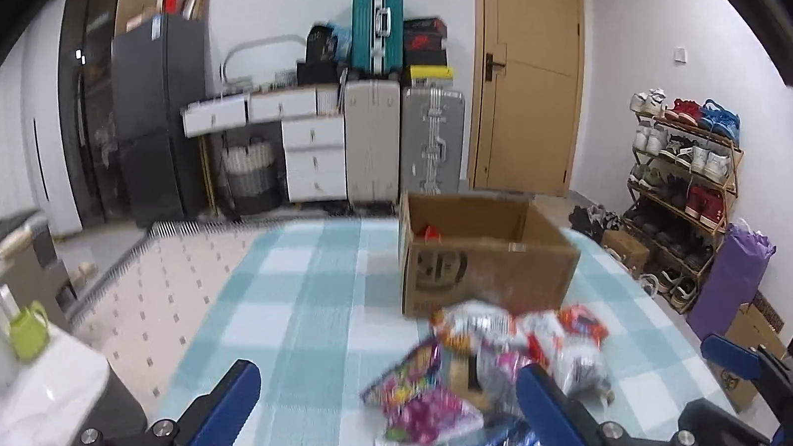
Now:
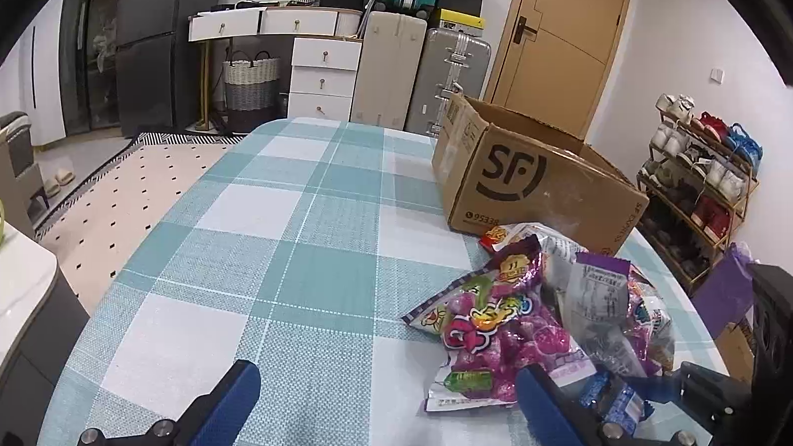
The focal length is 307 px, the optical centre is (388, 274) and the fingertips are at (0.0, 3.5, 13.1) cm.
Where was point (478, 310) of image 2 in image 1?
[398, 389]
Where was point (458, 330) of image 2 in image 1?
[386, 403]
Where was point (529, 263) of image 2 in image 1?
[432, 354]
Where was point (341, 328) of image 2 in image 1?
[321, 406]
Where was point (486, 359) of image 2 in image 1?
[402, 421]
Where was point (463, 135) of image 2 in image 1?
[404, 242]
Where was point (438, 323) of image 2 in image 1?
[379, 398]
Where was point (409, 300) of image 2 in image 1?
[367, 382]
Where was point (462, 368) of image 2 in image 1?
[391, 427]
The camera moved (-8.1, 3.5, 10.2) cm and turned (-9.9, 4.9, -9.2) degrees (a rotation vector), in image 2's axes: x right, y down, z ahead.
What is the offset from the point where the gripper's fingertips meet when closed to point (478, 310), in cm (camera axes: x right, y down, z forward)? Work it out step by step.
In image 1: (398, 389)
Lens distortion: small
With the camera's turn undone = (398, 389) rotated by (9.9, -4.9, 9.2) degrees = (358, 330)
Parallax in x = 358 - 478 = -120 px
Pixels from centre = 358 - 388 = -30 px
Depth = (focal length × move right - pixels from centre × move ahead) / parallax = (307 × (-8.1) - (-30) × 10.2) / (-120) = (-2486.7 - (-306)) / (-120) = -2180.7 / (-120) = 18.2 cm
Right of the camera ≈ 5.5 cm
Down from the camera ≈ 2.2 cm
Offset = (right, down, depth) - fingertips = (5.5, 2.2, 18.2) - (0.0, 3.5, 13.1) = (5.5, -1.3, 5.1) cm
Between the fingers? no
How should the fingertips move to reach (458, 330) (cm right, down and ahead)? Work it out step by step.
In image 1: (386, 403)
Lens distortion: small
With the camera's turn undone = (386, 403) rotated by (9.9, -4.9, 9.2) degrees = (345, 341)
Parallax in x = 345 - 458 = -113 px
Pixels from centre = 345 - 388 = -43 px
Depth = (focal length × move right - pixels from centre × move ahead) / parallax = (307 × (-8.1) - (-43) × 10.2) / (-113) = (-2486.7 - (-438.6)) / (-113) = -2048.1 / (-113) = 18.1 cm
Right of the camera = (x - centre x) × depth / focal length = (458 - 388) × 18.1 / 307 = 4.1 cm
Down from the camera = (y - centre y) × depth / focal length = (330 - 274) × 18.1 / 307 = 3.3 cm
Offset = (right, down, depth) - fingertips = (4.1, 3.3, 18.1) - (0.0, 3.5, 13.1) = (4.1, -0.2, 5.0) cm
Between the fingers? no
